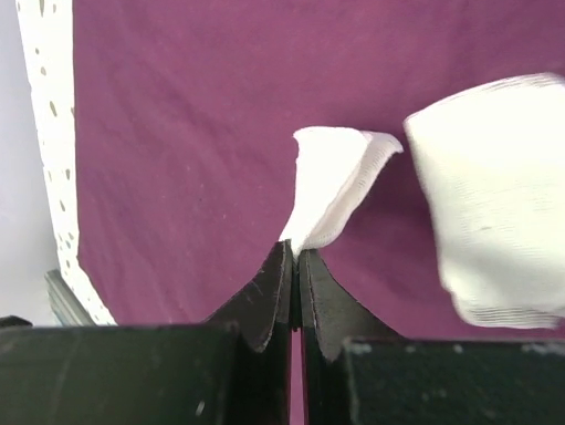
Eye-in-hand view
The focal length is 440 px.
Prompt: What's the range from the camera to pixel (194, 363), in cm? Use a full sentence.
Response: Pixel (194, 363) sits 3 cm from the camera.

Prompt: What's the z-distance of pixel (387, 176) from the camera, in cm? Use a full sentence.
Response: The depth of pixel (387, 176) is 17 cm.

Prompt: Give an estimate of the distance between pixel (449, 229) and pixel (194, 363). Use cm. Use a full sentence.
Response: Taking depth into account, pixel (449, 229) and pixel (194, 363) are 13 cm apart.

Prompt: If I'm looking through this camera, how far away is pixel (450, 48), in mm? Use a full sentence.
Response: Pixel (450, 48) has a depth from the camera of 137 mm.

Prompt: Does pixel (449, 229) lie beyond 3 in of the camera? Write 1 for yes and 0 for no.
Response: 1

